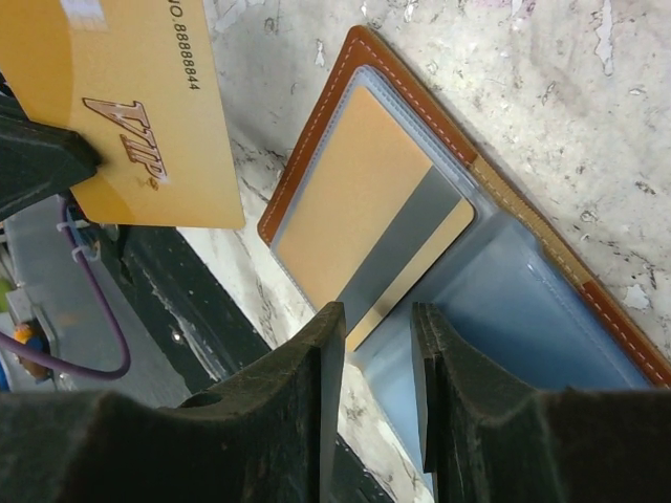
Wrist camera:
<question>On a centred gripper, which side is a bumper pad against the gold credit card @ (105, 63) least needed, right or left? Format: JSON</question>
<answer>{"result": "right"}</answer>
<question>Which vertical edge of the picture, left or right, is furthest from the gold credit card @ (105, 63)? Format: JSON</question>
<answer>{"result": "right"}</answer>
